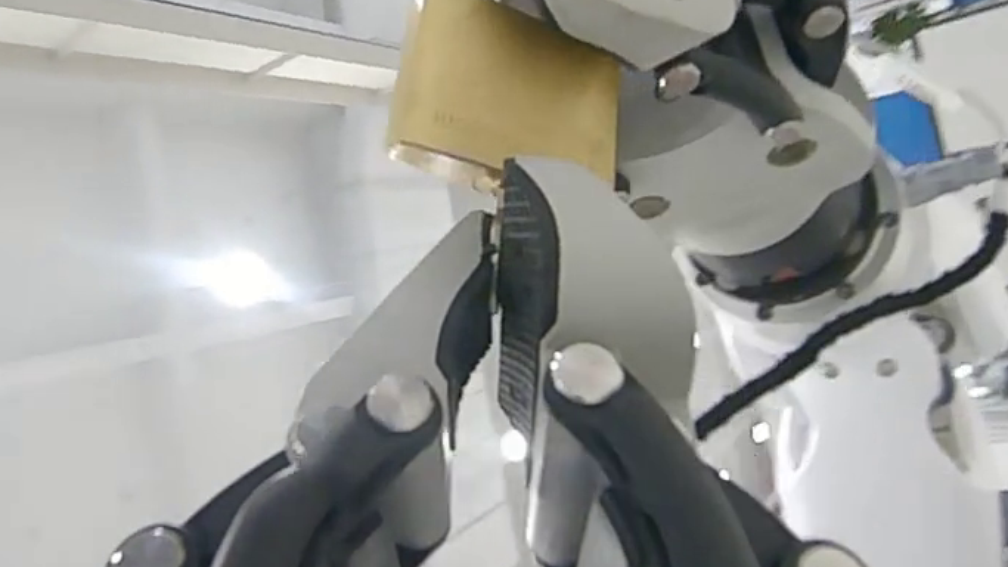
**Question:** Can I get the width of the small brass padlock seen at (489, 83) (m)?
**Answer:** Around 0.05 m

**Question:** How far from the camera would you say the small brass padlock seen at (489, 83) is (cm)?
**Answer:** Around 14 cm

